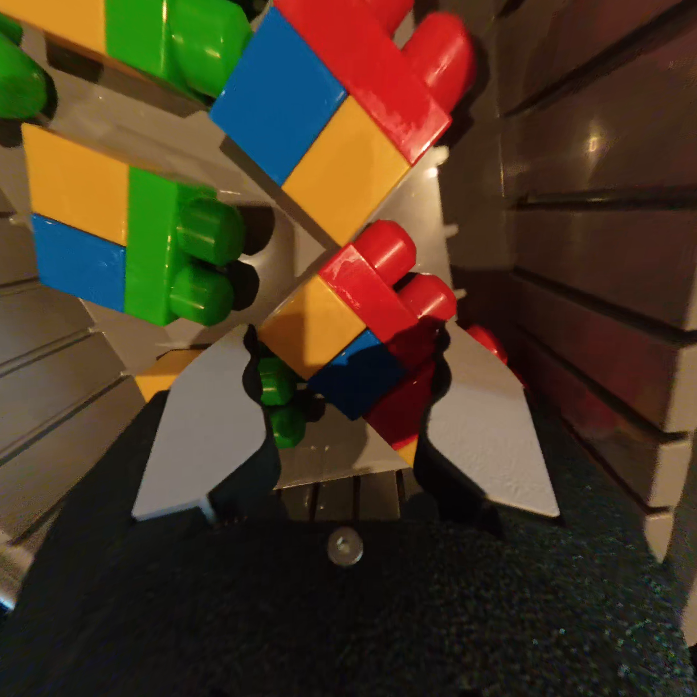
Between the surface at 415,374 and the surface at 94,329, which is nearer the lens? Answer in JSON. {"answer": "surface at 415,374"}
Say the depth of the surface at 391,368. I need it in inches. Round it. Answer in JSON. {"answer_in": 5}
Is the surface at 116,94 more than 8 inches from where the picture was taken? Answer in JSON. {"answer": false}
